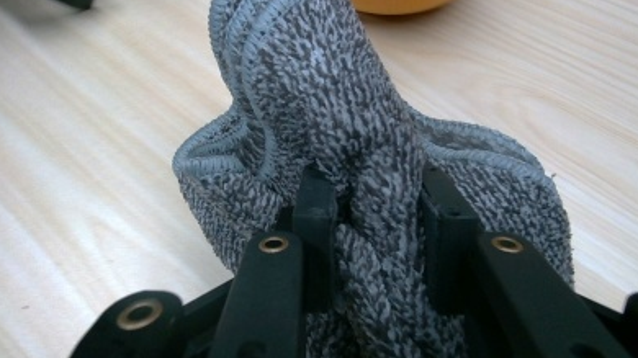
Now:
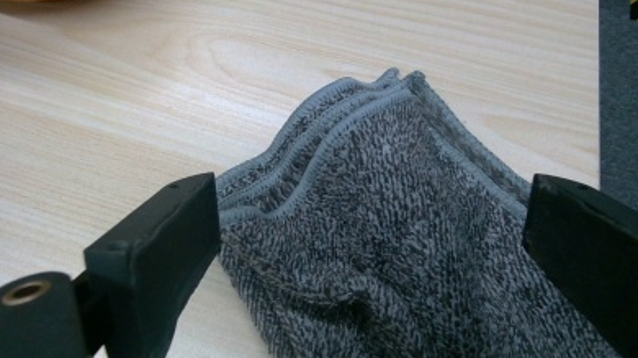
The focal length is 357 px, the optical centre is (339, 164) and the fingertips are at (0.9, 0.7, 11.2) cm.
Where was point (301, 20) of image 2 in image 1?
[614, 100]
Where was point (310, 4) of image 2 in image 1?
[622, 85]
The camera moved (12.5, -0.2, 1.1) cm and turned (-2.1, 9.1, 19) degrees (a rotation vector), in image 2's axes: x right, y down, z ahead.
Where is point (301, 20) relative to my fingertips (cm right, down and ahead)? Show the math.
In image 1: (614, 100)
Lens distortion: small
Without the rotation = (614, 100) rotated by (2.1, -9.1, -19) degrees = (503, 23)
Disparity in x = 503 − 301 = 202 px
Pixels from centre = 503 − 339 = 164 px
Depth = (focal length × move right − pixels from centre × move ahead) ÷ disparity = (357 × 12.5 − 164 × 1.1) ÷ 202 = (4462.5 − 180.4) ÷ 202 = 4282.1 ÷ 202 = 21.2 cm
Right of the camera = (x − centre x) × depth ÷ focal length = (301 − 339) × 21.2 ÷ 357 = -2.3 cm
Down from the camera = (y − centre y) × depth ÷ focal length = (20 − 164) × 21.2 ÷ 357 = -8.6 cm
From the fingertips = (right, down, depth) − fingertips = (-2.3, -8.6, 21.2) − (0.9, 0.7, 11.2) = (-3.2, -9.3, 10.0) cm
Would closing now pinch that exact spot? no
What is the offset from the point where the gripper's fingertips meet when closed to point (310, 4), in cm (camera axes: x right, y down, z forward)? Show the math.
In image 1: (622, 85)
Lens distortion: small
Without the rotation = (622, 85) rotated by (2.1, -9.1, -19) degrees = (505, 8)
Disparity in x = 505 − 310 = 195 px
Pixels from centre = 505 − 339 = 166 px
Depth = (focal length × move right − pixels from centre × move ahead) ÷ disparity = (357 × 12.5 − 166 × 1.1) ÷ 195 = (4462.5 − 182.6) ÷ 195 = 4279.9 ÷ 195 = 21.9 cm
Right of the camera = (x − centre x) × depth ÷ focal length = (310 − 339) × 21.9 ÷ 357 = -1.8 cm
Down from the camera = (y − centre y) × depth ÷ focal length = (4 − 164) × 21.9 ÷ 357 = -9.8 cm
From the fingertips = (right, down, depth) − fingertips = (-1.8, -9.8, 21.9) − (0.9, 0.7, 11.2) = (-2.7, -10.5, 10.7) cm
Would closing now pinch that exact spot? no
